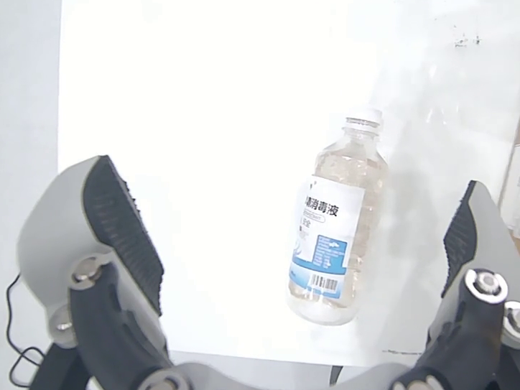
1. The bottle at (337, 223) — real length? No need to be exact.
18 centimetres
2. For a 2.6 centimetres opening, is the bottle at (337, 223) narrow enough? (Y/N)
N
